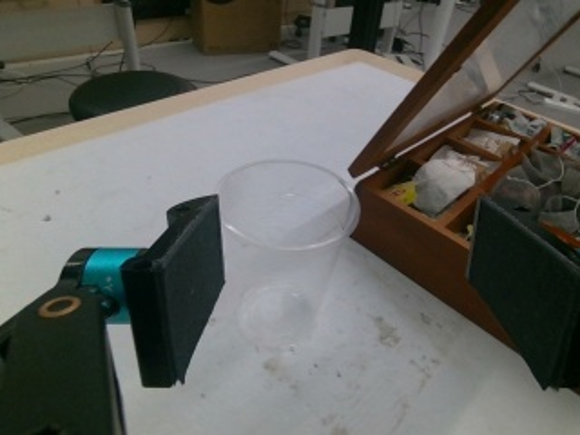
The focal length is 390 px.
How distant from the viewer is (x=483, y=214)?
0.340ft

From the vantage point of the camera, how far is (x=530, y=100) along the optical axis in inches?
93.22

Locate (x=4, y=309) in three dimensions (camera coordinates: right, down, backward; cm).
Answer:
(-17.1, 5.5, -24.4)

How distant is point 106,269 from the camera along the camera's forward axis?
0.264ft

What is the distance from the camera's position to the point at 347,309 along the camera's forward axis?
0.850 ft

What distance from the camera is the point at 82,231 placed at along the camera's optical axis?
299 mm

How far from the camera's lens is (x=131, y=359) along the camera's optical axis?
0.734ft

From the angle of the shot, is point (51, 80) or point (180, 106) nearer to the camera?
point (180, 106)

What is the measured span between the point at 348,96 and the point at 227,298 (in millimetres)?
365

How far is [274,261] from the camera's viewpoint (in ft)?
0.576

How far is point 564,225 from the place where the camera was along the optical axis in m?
0.265

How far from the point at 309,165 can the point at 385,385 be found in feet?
0.432

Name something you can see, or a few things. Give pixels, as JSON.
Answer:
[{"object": "clear plastic cup", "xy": [287, 247]}]

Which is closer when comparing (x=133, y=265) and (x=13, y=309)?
(x=133, y=265)

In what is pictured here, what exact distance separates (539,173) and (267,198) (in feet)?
0.794

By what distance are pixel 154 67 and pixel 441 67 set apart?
235.5 cm

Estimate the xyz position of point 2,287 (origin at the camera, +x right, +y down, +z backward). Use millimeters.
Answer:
(-180, 44, -256)

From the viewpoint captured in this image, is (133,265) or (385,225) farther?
(385,225)
